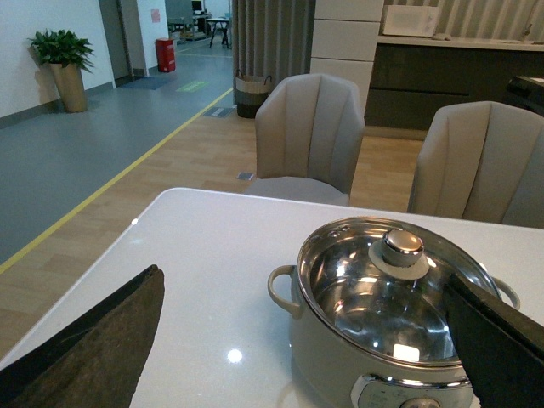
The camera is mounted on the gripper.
How far is the lid knob at (401, 246) from the pot at (341, 374)?
About 15.1 cm
depth of the lid knob at (401, 246)
About 37.8 cm
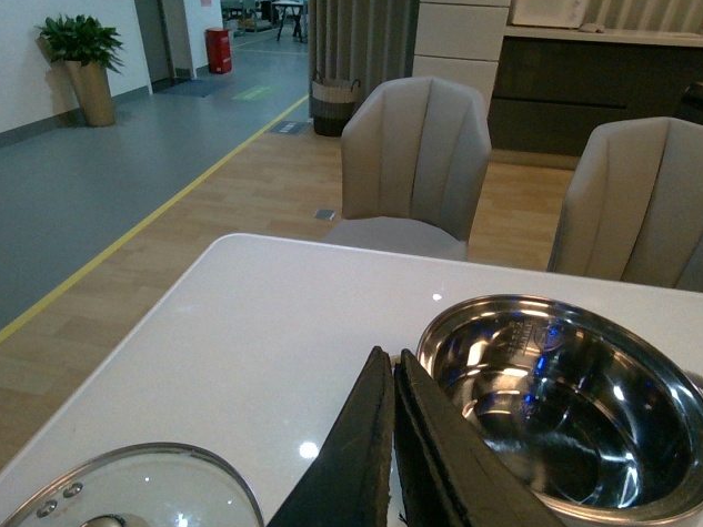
How far is the surface at (443, 201) from the surface at (394, 267)?
About 80.1 cm
depth of the surface at (424, 234)
About 151.4 cm
